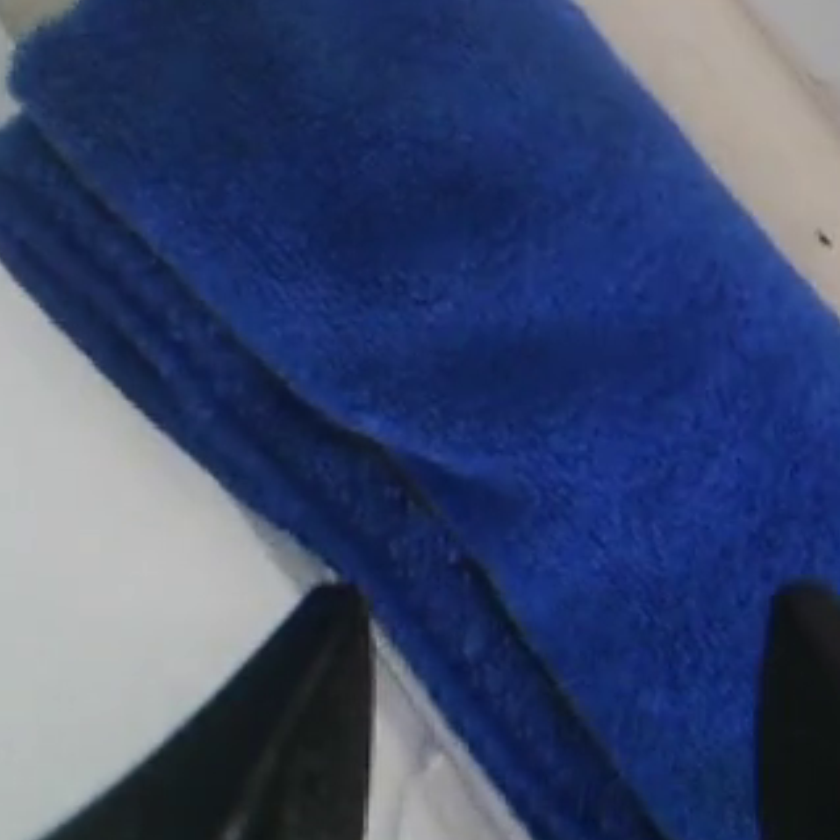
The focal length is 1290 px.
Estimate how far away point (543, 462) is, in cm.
15.4
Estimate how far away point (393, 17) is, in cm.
16.1
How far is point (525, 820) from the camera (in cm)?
16.4
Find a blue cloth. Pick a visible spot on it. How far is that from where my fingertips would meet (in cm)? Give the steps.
Where the fingertips would meet: pixel (575, 676), depth ≈ 12.0 cm
Blue cloth: pixel (330, 180), depth ≈ 15.6 cm
Ahead = object depth − fingertip depth = 15.6 − 12.0 = 3.6 cm
Right of the fingertips ≈ -3.0 cm
Down from the fingertips ≈ -5.0 cm
Distance = √(ahead² + right² + down²) = √(3.6² + (-3.0)² + (-5.0)²) = 6.9 cm
